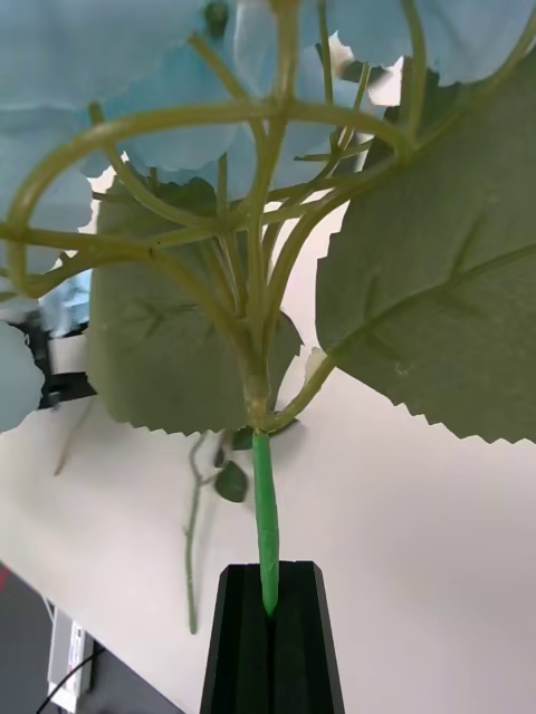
* **the spot at column 287, row 484 depth:** 42 centimetres
* **the spot at column 124, row 511 depth:** 50 centimetres
* **the spot at column 364, row 425 depth:** 39 centimetres
* **the spot at column 93, row 503 depth:** 52 centimetres
* **the spot at column 49, row 561 depth:** 55 centimetres
* **the spot at column 210, row 479 depth:** 46 centimetres
* **the spot at column 367, row 601 camera distance:** 38 centimetres
* **distance the spot at column 210, row 479 to the spot at column 364, row 425:** 17 centimetres
